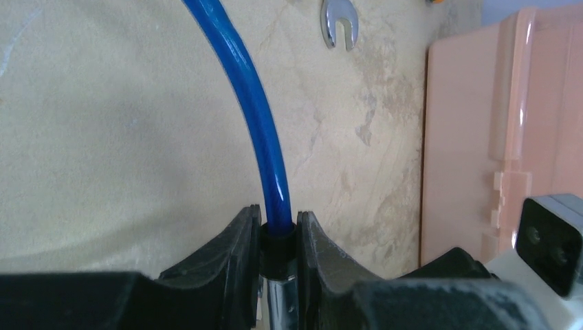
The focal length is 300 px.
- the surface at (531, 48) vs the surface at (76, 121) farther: the surface at (531, 48)
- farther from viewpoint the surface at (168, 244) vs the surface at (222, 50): the surface at (168, 244)
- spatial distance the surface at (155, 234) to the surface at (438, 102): 37.3 centimetres
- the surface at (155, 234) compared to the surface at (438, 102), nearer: the surface at (155, 234)
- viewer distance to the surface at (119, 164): 16.7 centimetres
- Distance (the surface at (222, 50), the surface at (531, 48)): 34.9 centimetres
